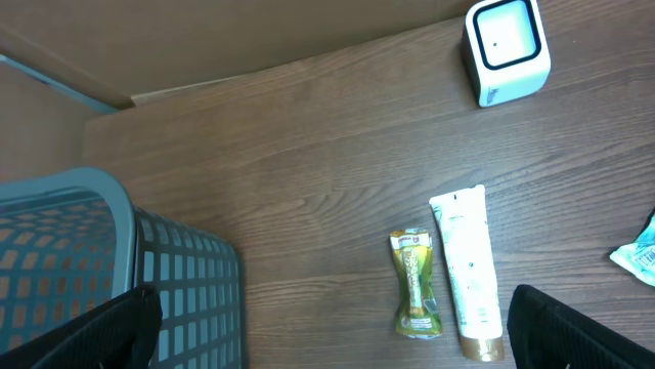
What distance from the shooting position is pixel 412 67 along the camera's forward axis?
0.54 m

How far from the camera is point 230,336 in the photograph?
452 millimetres

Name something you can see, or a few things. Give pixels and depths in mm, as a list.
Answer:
- grey basket [122,226]: 269 mm

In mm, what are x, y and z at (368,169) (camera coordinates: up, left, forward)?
(24, -62, 520)

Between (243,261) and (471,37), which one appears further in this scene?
(243,261)

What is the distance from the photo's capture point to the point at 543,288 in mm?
423

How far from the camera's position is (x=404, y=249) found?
1.441 ft

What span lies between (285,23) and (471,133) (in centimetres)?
34.1

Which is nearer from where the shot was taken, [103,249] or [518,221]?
[518,221]

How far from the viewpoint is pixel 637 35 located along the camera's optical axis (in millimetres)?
464

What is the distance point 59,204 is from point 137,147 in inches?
13.74

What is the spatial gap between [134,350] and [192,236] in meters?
0.33

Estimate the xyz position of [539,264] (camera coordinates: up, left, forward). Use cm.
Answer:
(-10.4, -27.5, 43.0)

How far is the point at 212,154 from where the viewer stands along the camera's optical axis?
0.60 metres

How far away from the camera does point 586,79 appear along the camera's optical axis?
468 mm

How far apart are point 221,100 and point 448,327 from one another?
0.53 meters

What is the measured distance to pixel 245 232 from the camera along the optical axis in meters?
0.55

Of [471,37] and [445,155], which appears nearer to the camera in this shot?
[471,37]
